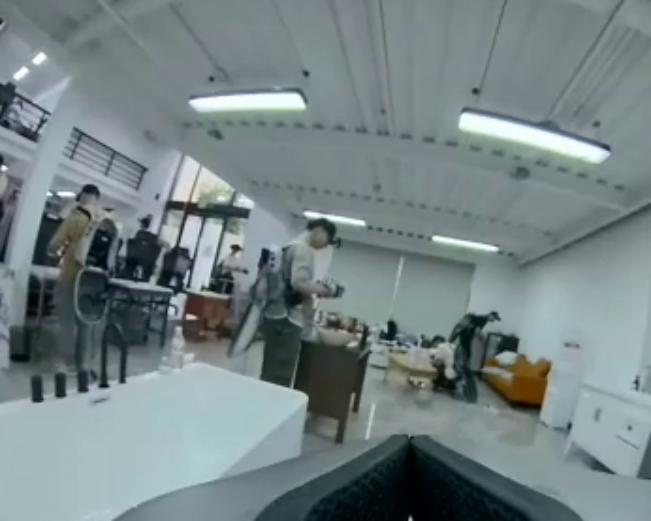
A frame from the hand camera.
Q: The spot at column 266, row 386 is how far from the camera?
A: 149.9cm.
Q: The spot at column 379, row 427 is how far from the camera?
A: 230.2cm.
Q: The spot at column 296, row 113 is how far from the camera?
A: 296.6cm.
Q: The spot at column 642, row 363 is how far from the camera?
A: 147.9cm.
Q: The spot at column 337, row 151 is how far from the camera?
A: 356.5cm.
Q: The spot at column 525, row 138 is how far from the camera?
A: 169.8cm.
